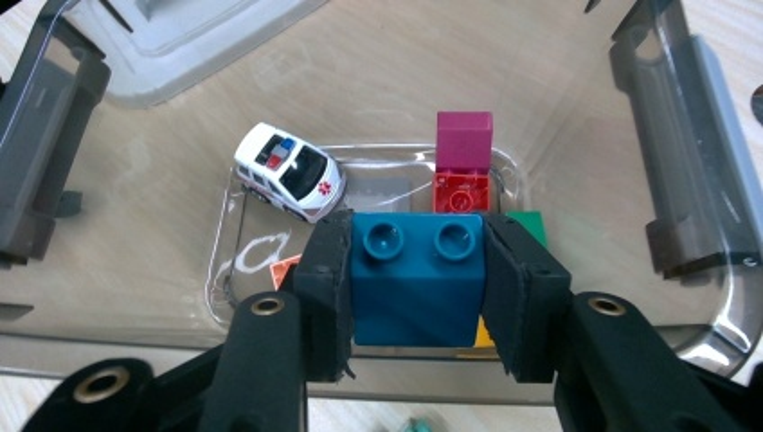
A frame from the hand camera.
Q: If the white toy emergency car started tipping sideways toward the magenta block near 465,128, which side of the white toy emergency car, left or right as the camera sees it, would need a brace?
A: Right
Q: Suppose the white toy emergency car is dragged straight away from the magenta block near 465,128. Which way does it move in the camera's view, right or left?
A: Left
